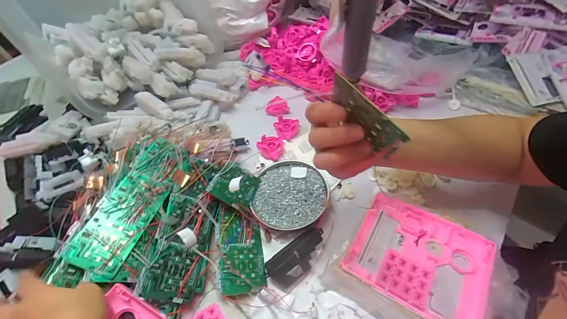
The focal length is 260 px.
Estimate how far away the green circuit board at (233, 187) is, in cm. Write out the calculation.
Edges: (206, 169), (255, 194)
True span ~ 9.4 cm
Span in pixels = sqrt((255 - 206)**2 + (194 - 169)**2) = 55 px
Depth = focal length * true span / span in pixels = 260 * 9.4 / 55 = 44.4 cm
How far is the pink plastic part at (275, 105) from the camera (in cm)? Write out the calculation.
Edges: (264, 109), (289, 109)
True span ~ 5.8 cm
Span in pixels = 289 - 264 = 25 px
Depth = focal length * true span / span in pixels = 260 * 5.8 / 25 = 60.3 cm
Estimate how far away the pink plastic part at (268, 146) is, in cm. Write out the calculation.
Edges: (256, 146), (284, 146)
True span ~ 5.7 cm
Span in pixels = 284 - 256 = 28 px
Depth = focal length * true span / span in pixels = 260 * 5.7 / 28 = 52.9 cm
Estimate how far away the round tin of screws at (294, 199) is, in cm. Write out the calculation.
Edges: (251, 200), (328, 200)
True span ~ 13.7 cm
Span in pixels = 328 - 251 = 77 px
Depth = focal length * true span / span in pixels = 260 * 13.7 / 77 = 46.3 cm
